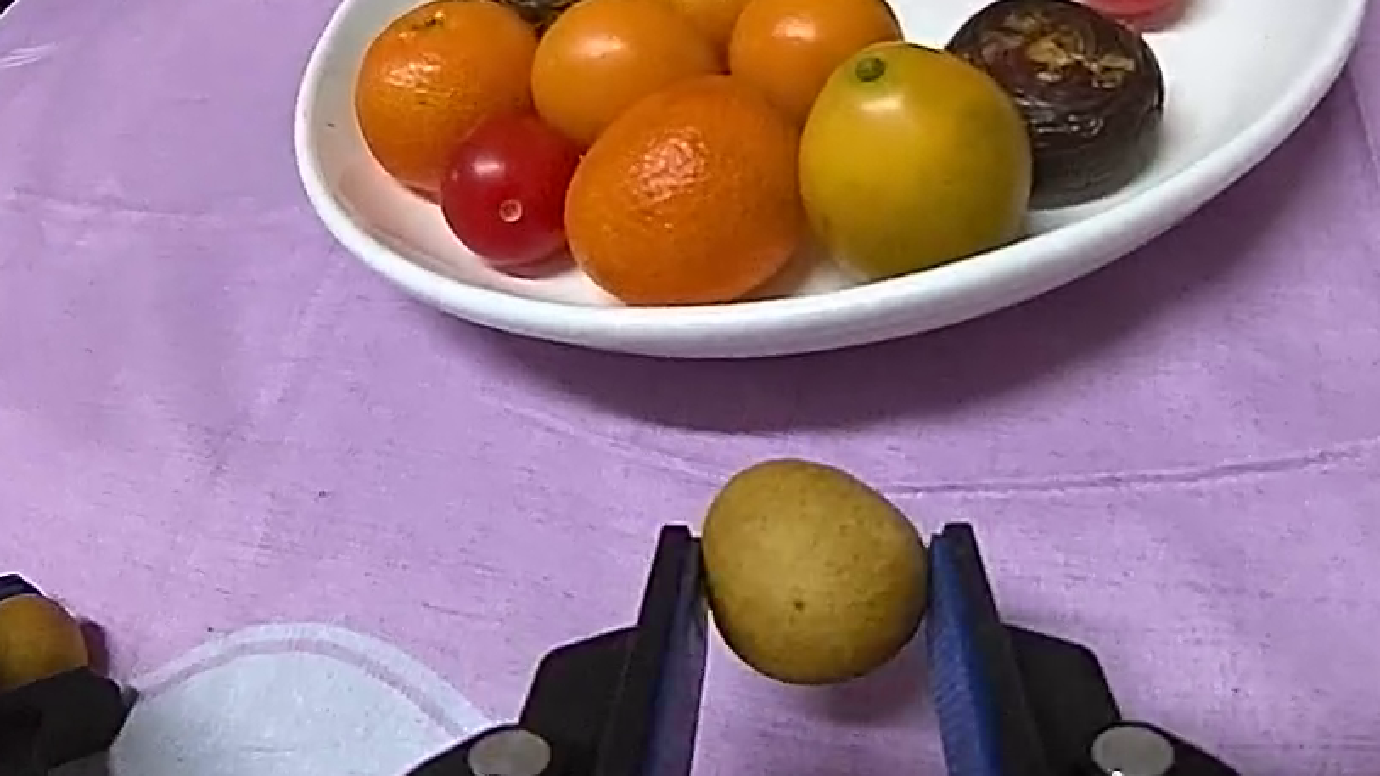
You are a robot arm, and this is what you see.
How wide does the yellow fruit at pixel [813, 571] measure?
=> 0.024 m
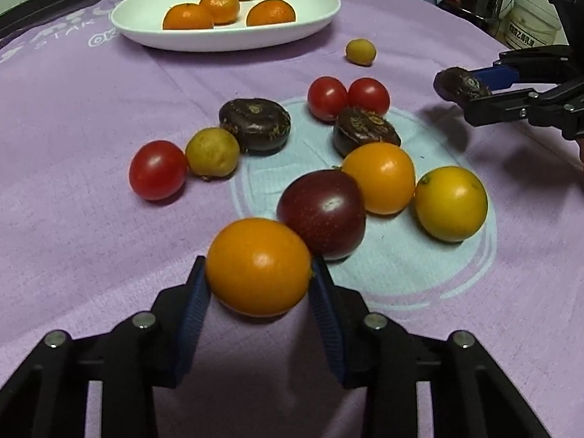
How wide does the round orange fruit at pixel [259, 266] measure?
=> 0.038 m
